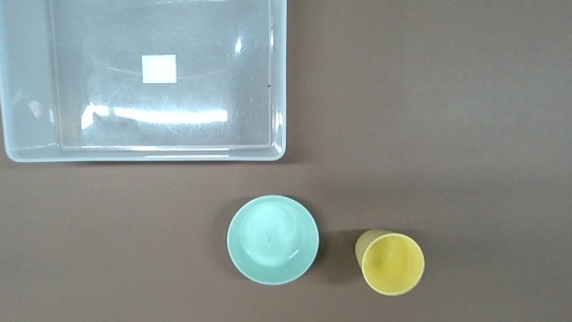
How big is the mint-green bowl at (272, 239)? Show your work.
True span: about 12.3 cm
Opposite edges: (227, 239), (319, 239)
Span in the image = 319 - 227 = 92 px
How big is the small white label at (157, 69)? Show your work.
True span: about 4.5 cm
Opposite edges: (142, 69), (176, 69)
Span in the image = 176 - 142 = 34 px
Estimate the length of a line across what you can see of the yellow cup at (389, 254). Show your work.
True span: about 8.4 cm
Opposite edges: (389, 232), (389, 296)
Span in the image = 296 - 232 = 64 px
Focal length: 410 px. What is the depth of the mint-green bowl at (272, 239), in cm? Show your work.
Depth = focal length * true span / span in the image = 410 * 12.3 / 92 = 54.8 cm
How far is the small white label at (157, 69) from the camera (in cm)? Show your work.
Depth = focal length * true span / span in the image = 410 * 4.5 / 34 = 54.3 cm
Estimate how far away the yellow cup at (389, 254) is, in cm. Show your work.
Depth = focal length * true span / span in the image = 410 * 8.4 / 64 = 53.8 cm
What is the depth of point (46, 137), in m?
0.534
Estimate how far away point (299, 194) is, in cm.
56.4
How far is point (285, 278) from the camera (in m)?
0.541
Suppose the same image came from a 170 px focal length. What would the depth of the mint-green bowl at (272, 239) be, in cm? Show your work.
Depth = focal length * true span / span in the image = 170 * 12.3 / 92 = 22.7 cm
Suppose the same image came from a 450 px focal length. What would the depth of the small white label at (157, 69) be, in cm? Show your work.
Depth = focal length * true span / span in the image = 450 * 4.5 / 34 = 59.6 cm
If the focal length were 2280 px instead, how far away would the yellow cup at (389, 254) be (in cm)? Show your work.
Depth = focal length * true span / span in the image = 2280 * 8.4 / 64 = 299.2 cm
